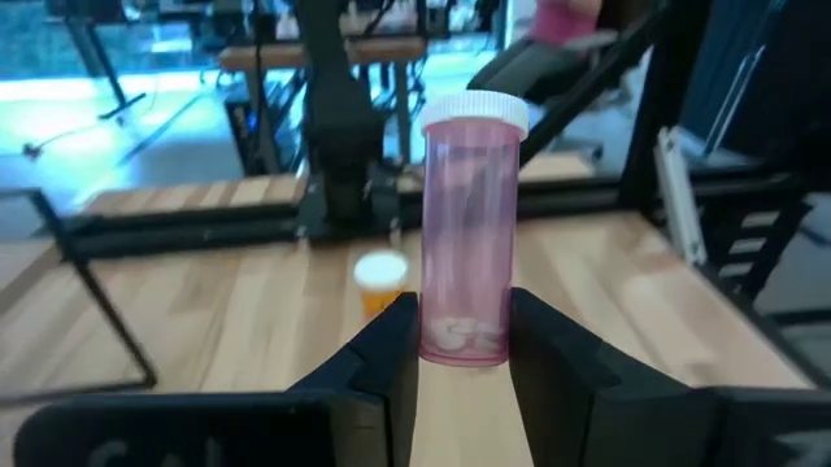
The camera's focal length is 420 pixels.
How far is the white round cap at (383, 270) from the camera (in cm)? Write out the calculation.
True size ~ 4.5 cm
Opposite edges: (353, 270), (407, 270)
Size in the image = 407 - 353 = 54 px
Depth = focal length * true size / size in the image = 420 * 4.5 / 54 = 35.0 cm
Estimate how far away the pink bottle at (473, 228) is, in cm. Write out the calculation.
True size ~ 6.1 cm
Opposite edges: (473, 365), (475, 91)
Size in the image = sqrt((475 - 473)**2 + (365 - 91)**2) = 274 px
Depth = focal length * true size / size in the image = 420 * 6.1 / 274 = 9.4 cm
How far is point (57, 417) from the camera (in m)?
0.036
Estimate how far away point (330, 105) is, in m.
0.427
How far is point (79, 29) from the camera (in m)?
3.332
